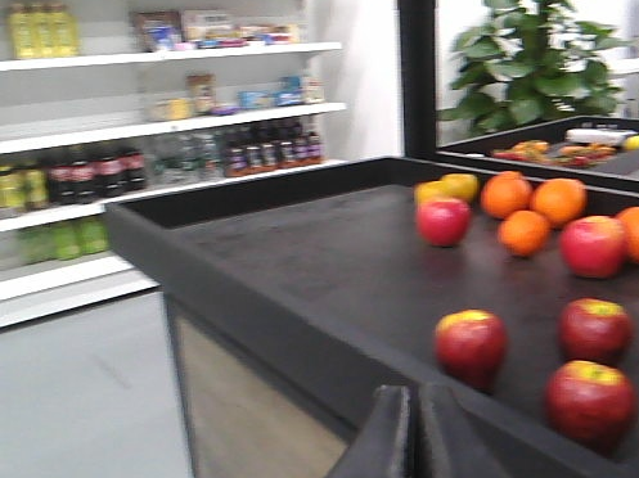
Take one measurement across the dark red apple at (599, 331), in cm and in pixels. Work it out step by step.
True size ≈ 7.4 cm
Opposite edges: (558, 325), (631, 336)
Size in the image = √((631 - 558)² + (336 - 325)²) = 74 px
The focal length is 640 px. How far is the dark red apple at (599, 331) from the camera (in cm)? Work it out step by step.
Distance from the camera = focal length · true size / size in the image = 640 · 7.4 / 74 = 64.0 cm
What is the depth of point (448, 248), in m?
1.12
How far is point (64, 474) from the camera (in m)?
1.67
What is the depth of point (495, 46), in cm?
299.0
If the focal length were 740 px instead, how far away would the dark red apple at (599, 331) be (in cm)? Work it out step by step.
Distance from the camera = focal length · true size / size in the image = 740 · 7.4 / 74 = 74.0 cm
